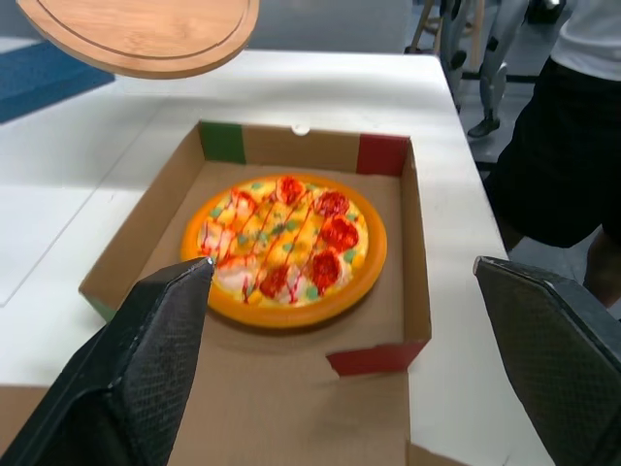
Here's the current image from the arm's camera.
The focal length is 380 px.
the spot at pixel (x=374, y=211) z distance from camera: 330 millimeters
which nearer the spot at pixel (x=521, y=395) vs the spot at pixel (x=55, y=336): The spot at pixel (x=521, y=395)
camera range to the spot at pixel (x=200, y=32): 327 millimeters
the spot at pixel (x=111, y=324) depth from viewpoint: 65 millimeters
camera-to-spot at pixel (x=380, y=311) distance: 282 millimeters
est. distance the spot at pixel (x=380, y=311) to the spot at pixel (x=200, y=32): 277 millimeters
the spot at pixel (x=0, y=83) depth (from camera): 503 millimeters
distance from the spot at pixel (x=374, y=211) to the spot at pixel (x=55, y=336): 261 millimeters
